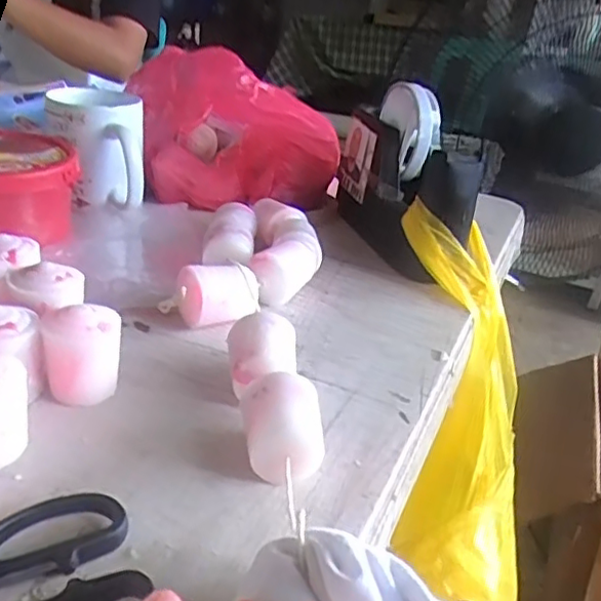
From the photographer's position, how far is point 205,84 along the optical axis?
0.648 meters

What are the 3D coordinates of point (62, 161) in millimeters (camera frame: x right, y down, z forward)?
(-183, -107, 493)

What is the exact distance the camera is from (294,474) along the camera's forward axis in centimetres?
28.9

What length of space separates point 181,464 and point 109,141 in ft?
1.113

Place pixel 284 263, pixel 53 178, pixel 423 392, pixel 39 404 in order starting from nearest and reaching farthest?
pixel 39 404
pixel 423 392
pixel 284 263
pixel 53 178

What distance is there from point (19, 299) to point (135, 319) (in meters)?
0.084

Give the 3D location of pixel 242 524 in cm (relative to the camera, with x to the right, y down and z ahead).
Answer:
(-2.5, 9.6, 27.6)

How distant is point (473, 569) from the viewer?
1.359 feet

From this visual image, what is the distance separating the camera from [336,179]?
646 mm

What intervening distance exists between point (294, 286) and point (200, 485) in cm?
17.6

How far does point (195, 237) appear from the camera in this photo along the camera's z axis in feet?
1.828

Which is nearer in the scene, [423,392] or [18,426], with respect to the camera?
[18,426]

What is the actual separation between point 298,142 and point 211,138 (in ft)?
0.286

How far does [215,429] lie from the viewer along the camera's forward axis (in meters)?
0.326

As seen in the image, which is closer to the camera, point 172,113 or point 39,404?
point 39,404

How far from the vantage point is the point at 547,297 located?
198.4 centimetres

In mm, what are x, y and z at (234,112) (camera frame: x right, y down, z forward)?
(-64, -182, 621)

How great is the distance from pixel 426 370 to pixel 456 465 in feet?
0.452

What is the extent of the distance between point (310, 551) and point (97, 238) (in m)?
0.395

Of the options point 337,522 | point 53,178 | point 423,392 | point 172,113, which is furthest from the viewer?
point 172,113

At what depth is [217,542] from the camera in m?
0.266

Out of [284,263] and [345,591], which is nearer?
[345,591]

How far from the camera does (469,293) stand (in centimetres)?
49.6
